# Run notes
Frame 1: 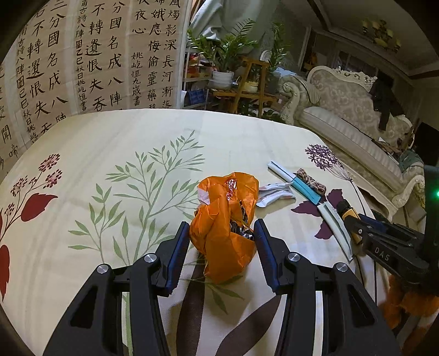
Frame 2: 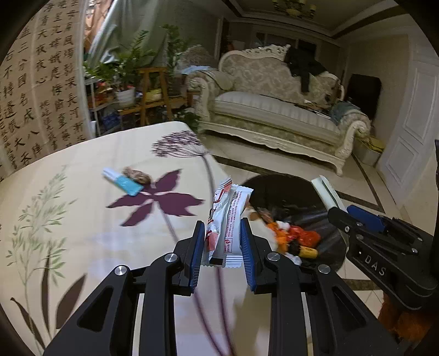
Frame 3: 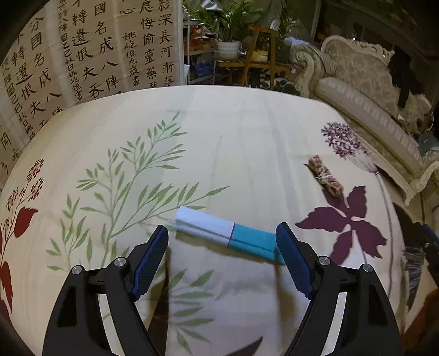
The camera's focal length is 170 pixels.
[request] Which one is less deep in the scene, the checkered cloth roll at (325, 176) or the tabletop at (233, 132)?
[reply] the checkered cloth roll
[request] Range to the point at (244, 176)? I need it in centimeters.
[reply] roughly 16.8 cm
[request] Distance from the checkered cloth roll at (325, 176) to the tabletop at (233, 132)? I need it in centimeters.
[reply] roughly 12.5 cm
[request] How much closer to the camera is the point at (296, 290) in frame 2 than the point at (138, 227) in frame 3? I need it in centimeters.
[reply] 7.8 cm
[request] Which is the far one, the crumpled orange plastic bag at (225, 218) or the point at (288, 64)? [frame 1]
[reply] the point at (288, 64)
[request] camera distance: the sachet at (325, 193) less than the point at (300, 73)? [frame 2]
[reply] yep
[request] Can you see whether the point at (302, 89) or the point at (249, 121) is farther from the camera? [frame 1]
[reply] the point at (302, 89)
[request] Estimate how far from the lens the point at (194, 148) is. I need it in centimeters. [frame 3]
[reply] roughly 18.8 cm
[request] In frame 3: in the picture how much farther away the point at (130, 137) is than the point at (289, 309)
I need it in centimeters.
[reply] roughly 10.2 cm
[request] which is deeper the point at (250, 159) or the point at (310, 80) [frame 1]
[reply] the point at (310, 80)
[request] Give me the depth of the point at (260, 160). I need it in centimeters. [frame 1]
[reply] roughly 26.5 cm
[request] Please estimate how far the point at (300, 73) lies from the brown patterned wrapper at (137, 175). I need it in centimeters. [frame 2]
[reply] roughly 211.5 cm
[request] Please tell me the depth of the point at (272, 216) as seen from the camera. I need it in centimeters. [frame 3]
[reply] roughly 14.3 cm
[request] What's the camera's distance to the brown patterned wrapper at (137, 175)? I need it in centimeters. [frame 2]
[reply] roughly 23.8 cm
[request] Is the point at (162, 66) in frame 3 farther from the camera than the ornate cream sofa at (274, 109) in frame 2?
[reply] nope
